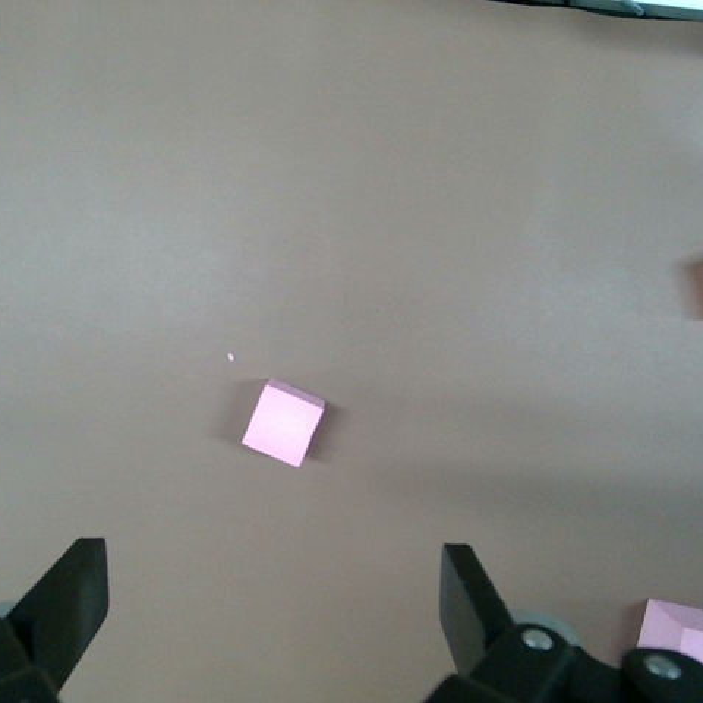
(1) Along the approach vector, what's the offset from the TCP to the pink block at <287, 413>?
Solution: Around 14.9 in forward.
